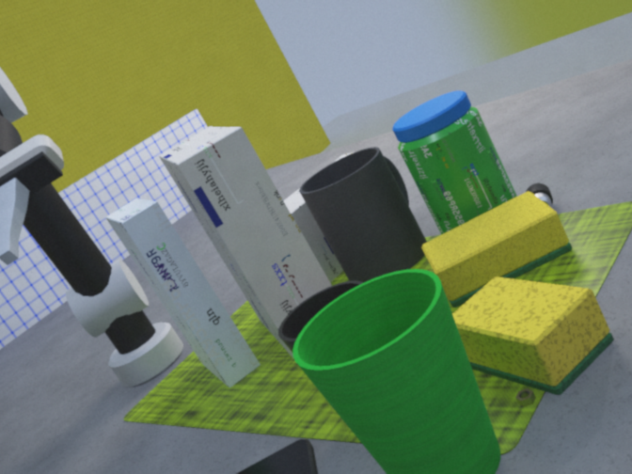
**please estimate depth for the sponge near (x=497, y=246)**
55.2 cm

**Which has the larger distance to the camera, the spot at (x=603, y=319) or the box near (x=246, y=222)?**
the box near (x=246, y=222)

**I need to know which of the jar near (x=452, y=160) and the spot at (x=291, y=187) is farther from the camera.**
the spot at (x=291, y=187)

**Could you estimate how far the spot at (x=96, y=402) is from the camera?**
79.3 cm

**Please give distance of the spot at (x=291, y=187) from the sponge near (x=497, y=246).**
74.1 cm

**In terms of depth, which comes first from the camera: the spot at (x=332, y=393) or the spot at (x=321, y=207)?**
the spot at (x=332, y=393)

**Distance between the box near (x=246, y=222) and the jar near (x=452, y=160) please**
18.8 cm

**How far apart, point to point, are the spot at (x=603, y=319) and the spot at (x=338, y=216)?**
29.3 cm

